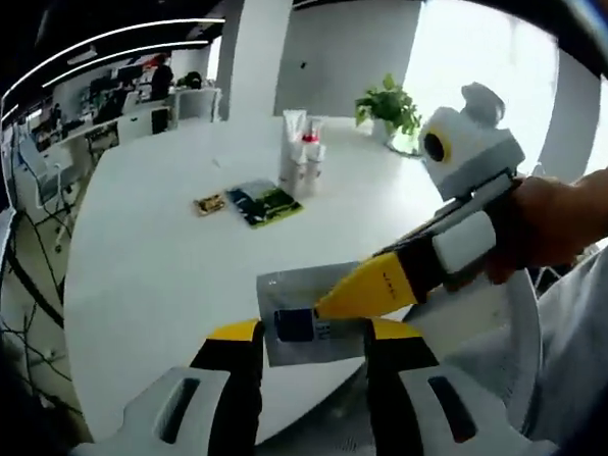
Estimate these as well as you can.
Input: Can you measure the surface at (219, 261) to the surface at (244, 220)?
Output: about 0.104 metres
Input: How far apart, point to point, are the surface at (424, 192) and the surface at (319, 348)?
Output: about 0.650 metres
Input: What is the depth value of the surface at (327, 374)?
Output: about 0.200 metres
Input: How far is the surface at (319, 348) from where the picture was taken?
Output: about 0.118 metres
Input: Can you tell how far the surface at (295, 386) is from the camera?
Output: about 0.186 metres
